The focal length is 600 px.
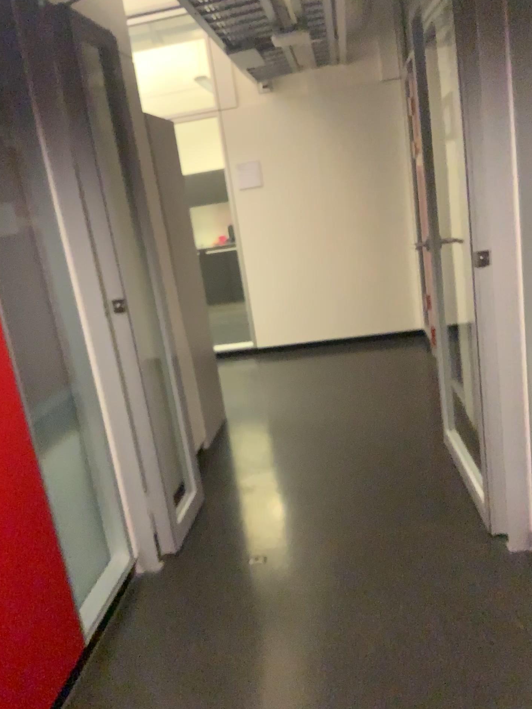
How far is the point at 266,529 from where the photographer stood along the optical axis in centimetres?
258

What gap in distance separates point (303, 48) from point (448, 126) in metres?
1.34

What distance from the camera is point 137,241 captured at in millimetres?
2565

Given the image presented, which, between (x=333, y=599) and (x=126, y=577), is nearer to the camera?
(x=333, y=599)

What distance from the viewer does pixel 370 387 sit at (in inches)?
165

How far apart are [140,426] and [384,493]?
1.15 m

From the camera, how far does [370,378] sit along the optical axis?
14.3 feet

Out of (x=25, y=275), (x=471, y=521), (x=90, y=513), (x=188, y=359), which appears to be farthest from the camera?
(x=188, y=359)

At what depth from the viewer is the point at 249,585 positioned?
222 cm

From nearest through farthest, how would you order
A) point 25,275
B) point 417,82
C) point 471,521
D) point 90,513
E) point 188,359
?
point 25,275
point 90,513
point 471,521
point 417,82
point 188,359

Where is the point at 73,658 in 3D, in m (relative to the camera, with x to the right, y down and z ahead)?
(-0.60, 0.94, 1.87)

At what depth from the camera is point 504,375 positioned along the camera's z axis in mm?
2043

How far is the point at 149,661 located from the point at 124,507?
602 millimetres

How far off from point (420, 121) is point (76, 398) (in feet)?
6.55

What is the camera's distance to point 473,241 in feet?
6.55

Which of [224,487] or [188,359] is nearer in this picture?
[224,487]

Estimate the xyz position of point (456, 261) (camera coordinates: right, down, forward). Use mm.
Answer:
(974, -476, 3065)

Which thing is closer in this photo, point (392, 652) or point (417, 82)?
point (392, 652)

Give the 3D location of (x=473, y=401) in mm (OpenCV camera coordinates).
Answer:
(847, 190, 2457)

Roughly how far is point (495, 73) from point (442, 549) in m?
1.64

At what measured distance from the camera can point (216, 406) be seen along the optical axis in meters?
3.72

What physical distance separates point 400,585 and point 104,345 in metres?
1.36

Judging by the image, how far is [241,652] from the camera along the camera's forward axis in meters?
1.90
